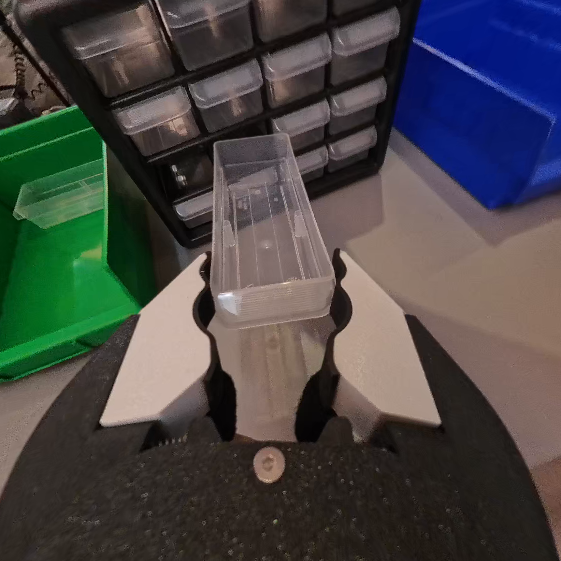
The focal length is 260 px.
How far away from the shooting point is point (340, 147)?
0.945ft

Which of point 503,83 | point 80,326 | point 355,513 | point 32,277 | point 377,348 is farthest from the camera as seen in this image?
point 503,83

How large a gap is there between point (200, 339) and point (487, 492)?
0.243ft

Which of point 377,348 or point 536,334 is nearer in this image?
point 377,348

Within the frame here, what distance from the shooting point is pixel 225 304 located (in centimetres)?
11.2

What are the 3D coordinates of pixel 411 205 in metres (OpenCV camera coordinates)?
(0.151, -0.086, 0.307)

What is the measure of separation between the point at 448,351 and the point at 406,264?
0.294 feet

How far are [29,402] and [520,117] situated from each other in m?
0.502

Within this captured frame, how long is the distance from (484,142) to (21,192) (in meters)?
0.559

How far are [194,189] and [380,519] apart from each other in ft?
0.915

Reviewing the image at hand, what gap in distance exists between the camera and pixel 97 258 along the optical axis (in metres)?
0.324

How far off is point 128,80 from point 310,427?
0.936 feet

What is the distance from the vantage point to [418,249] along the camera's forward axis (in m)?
0.277

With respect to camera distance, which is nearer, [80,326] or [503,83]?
[80,326]

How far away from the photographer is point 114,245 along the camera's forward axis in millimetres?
207

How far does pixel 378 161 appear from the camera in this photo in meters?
0.318

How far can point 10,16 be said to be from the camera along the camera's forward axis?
2.280 meters

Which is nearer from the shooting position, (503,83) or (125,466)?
(125,466)

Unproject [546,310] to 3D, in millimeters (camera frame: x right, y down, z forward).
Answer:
(227, 26, 231)

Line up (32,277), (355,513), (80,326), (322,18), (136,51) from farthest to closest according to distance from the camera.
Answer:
(32,277) → (80,326) → (322,18) → (136,51) → (355,513)

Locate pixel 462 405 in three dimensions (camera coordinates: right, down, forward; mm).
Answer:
(44, 31, 65)

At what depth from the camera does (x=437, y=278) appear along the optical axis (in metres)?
0.258

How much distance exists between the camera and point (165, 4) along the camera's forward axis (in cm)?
15.2
